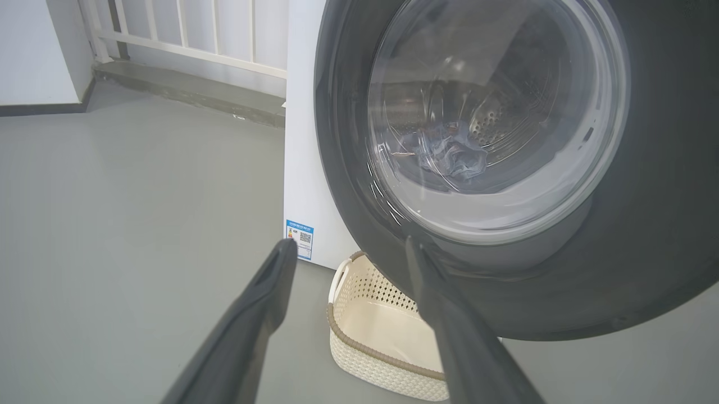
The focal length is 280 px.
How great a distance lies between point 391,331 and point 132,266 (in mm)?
575

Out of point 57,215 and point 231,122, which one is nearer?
point 57,215

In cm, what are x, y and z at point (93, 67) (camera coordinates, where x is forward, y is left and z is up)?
(114.3, 117.6, 57.3)

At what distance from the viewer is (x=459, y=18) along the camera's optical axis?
0.373m

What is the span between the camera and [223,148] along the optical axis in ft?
3.351

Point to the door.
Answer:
[651,235]

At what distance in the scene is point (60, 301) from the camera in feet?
1.589

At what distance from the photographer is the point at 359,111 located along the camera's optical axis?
1.467 ft

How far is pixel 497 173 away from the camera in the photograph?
0.481 metres

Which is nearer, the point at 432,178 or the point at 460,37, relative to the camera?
the point at 460,37

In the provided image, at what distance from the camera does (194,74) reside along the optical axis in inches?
51.31

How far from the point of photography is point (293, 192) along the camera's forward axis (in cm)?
56.5

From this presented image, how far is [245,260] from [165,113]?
2.988 ft

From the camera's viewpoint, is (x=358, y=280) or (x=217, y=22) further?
(x=217, y=22)

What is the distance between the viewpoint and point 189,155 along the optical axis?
947 mm

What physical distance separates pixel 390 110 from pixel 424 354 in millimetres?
479

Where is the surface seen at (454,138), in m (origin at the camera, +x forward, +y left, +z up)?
(0.503, -0.173, 0.105)

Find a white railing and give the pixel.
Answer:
[185,33]

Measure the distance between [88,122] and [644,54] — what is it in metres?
1.539
